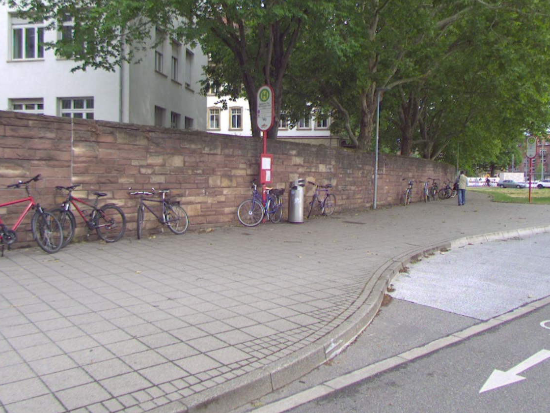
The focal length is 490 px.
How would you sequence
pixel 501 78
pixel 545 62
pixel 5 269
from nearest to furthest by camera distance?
pixel 5 269
pixel 545 62
pixel 501 78

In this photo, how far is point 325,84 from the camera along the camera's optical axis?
1806 cm

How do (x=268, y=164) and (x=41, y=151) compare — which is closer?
(x=41, y=151)

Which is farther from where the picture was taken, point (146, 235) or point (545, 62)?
point (545, 62)

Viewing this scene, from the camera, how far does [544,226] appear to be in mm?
15227

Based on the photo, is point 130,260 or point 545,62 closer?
point 130,260

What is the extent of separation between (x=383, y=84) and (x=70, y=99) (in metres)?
13.1

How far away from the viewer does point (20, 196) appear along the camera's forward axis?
26.3 ft

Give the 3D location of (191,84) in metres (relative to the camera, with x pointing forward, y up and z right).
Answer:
(26.58, 6.51, -4.65)

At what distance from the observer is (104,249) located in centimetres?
819

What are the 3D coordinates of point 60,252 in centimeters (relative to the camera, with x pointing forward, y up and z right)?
(779, -72, -350)

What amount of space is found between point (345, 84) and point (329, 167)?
3.80m

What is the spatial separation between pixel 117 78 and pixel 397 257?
14298 mm

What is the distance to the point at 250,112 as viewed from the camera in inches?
570

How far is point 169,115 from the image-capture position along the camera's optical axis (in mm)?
23134

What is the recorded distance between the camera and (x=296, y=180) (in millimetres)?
13301

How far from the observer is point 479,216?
56.2 feet

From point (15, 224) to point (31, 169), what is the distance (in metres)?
0.99

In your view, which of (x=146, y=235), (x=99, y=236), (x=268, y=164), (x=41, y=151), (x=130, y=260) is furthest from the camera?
(x=268, y=164)

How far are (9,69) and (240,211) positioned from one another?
1373 centimetres

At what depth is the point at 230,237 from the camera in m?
10.2

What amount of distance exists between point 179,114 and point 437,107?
22.1 m

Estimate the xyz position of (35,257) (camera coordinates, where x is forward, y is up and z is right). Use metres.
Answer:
(7.27, -0.76, -3.66)
